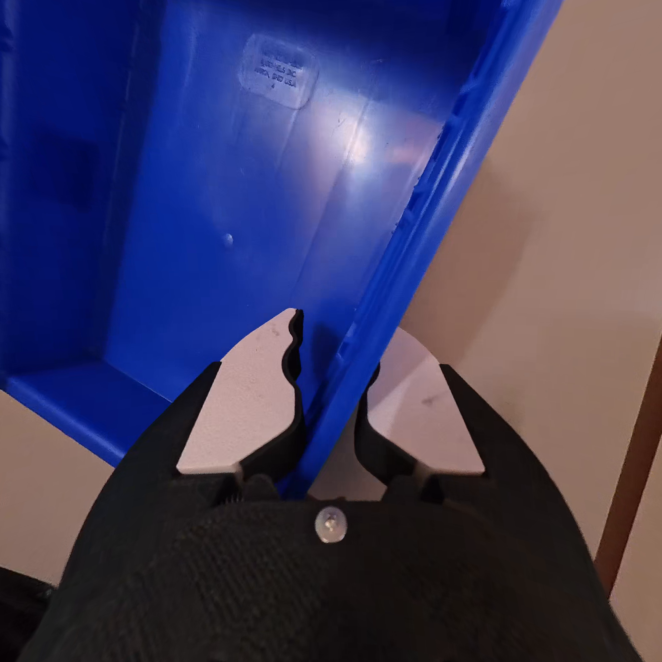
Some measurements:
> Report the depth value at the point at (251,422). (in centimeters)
about 7.3 centimeters
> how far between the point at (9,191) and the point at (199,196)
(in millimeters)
about 91 millimeters
